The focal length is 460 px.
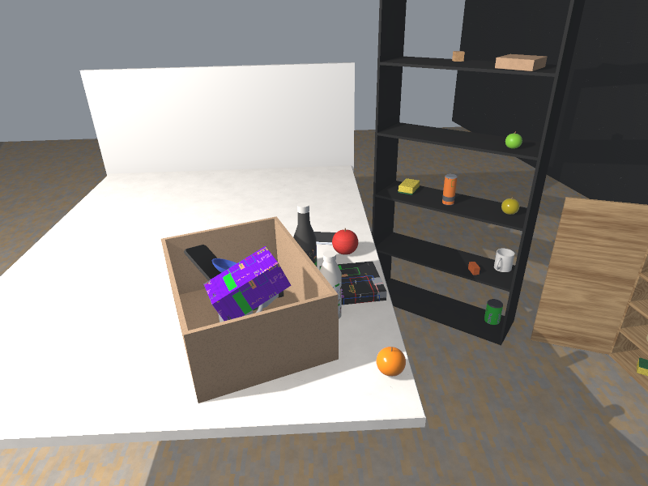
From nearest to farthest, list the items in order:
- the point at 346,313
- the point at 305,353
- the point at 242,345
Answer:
the point at 242,345, the point at 305,353, the point at 346,313

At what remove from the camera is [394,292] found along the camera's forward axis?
2529 mm

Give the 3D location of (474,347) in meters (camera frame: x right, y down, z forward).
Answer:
(0.699, 0.488, 2.137)

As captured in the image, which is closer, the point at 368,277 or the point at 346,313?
the point at 346,313

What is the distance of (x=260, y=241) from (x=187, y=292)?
0.235m

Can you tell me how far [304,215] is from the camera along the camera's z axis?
114.8 cm

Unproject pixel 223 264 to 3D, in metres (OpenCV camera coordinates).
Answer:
(-0.241, 0.052, 1.105)

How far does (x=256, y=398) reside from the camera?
901 mm

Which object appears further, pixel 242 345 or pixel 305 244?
pixel 305 244

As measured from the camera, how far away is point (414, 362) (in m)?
2.062

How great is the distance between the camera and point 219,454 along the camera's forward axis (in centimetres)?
167.1

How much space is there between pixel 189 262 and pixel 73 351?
329mm

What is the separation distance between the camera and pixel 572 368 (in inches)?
79.00

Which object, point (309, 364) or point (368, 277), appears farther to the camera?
point (368, 277)

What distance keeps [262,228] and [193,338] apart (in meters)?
0.459

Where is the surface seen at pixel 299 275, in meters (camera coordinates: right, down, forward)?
(-0.060, 0.080, 1.113)

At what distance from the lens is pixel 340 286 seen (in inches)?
42.42

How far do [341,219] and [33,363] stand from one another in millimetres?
978

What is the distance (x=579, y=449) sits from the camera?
5.429 feet

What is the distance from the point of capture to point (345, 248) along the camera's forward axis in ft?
4.416

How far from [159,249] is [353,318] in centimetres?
68.8

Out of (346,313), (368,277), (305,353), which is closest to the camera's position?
(305,353)

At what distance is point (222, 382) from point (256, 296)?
18.0 centimetres
